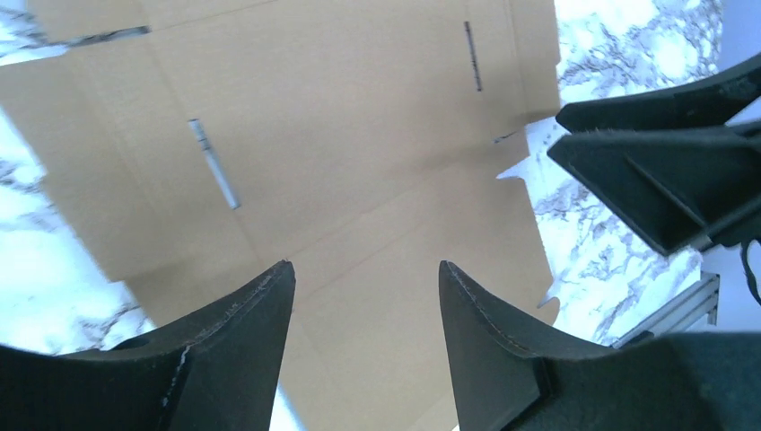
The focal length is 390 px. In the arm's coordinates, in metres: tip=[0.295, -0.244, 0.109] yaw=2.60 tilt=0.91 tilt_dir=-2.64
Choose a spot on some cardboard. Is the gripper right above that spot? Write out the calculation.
Cardboard: pixel (326, 87)
Spot straight below the gripper: (282, 235)
Offset right in the picture ≈ 0.027 m
Offset up in the picture ≈ 0.086 m
Picture right, in the arm's axes = (cos(yaw), sin(yaw)) = (cos(2.60), sin(2.60)) = (-0.857, 0.516)
Picture up, in the arm's axes = (-sin(yaw), cos(yaw)) = (-0.516, -0.857)
Move = offset right · picture right + offset up · picture up = 0.027 · (-0.857, 0.516) + 0.086 · (-0.516, -0.857) = (-0.068, -0.060) m
Goal = tip + move = (0.295, -0.244) + (-0.068, -0.060) = (0.227, -0.304) m
Length of the move = √((-0.068)² + (-0.060)²) = 0.091 m
Lined up (within 0.02 m)? 0.091 ≥ 0.02, so no
